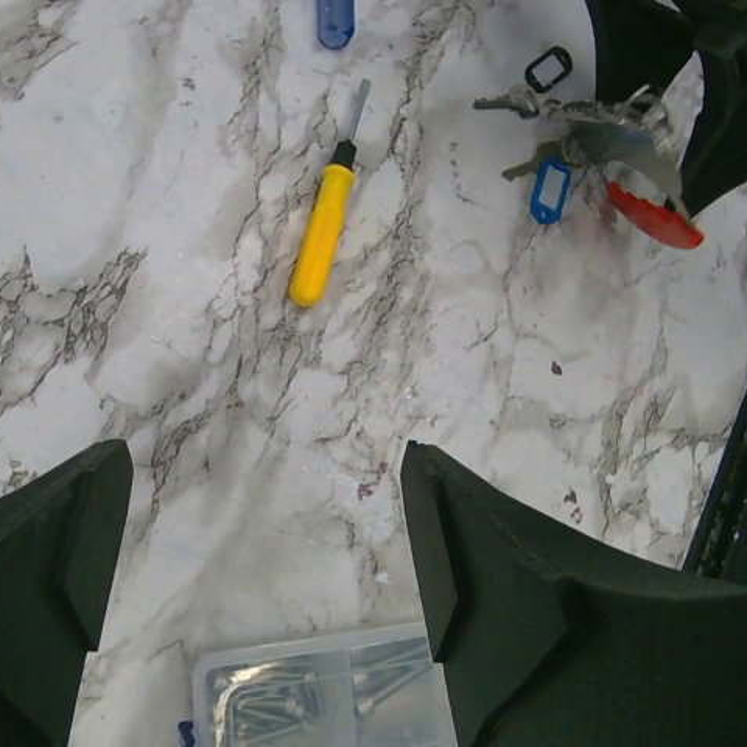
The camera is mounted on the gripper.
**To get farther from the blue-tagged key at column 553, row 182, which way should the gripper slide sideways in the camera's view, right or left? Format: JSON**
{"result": "left"}

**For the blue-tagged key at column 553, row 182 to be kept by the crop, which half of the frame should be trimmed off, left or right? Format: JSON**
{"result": "left"}

